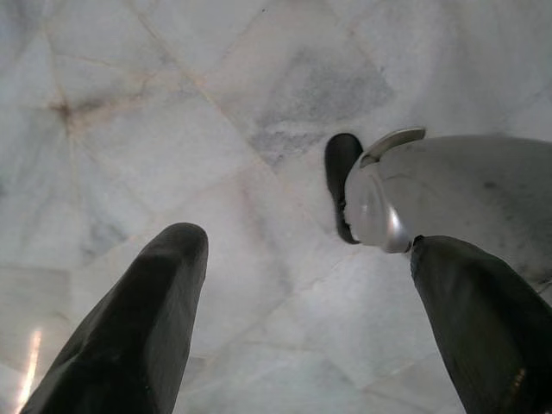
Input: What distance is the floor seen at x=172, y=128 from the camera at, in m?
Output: 0.629 meters
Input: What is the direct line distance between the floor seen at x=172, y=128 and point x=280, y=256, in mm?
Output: 307 millimeters
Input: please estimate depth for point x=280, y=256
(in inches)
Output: 26.1 inches
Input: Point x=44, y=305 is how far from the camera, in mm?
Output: 719 millimeters
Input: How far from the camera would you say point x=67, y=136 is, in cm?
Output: 64.2 centimeters
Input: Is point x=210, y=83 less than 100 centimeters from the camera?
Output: yep
